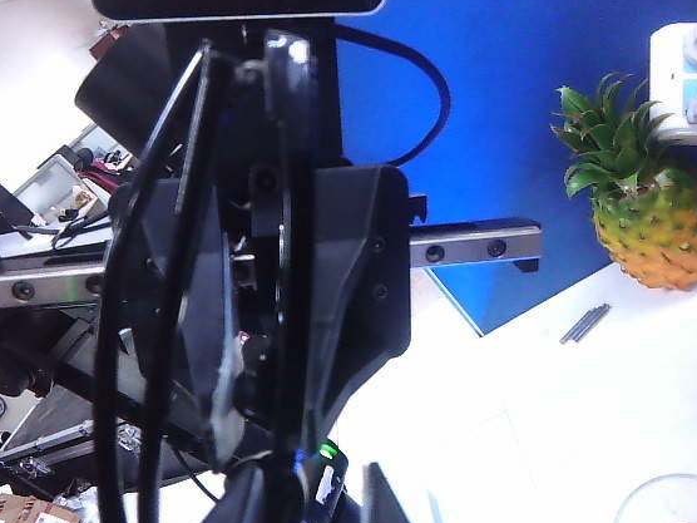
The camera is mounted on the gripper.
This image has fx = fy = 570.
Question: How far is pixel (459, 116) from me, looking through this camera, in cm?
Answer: 51.2 cm or so.

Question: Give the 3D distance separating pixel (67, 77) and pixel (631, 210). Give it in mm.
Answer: approx 5639 mm

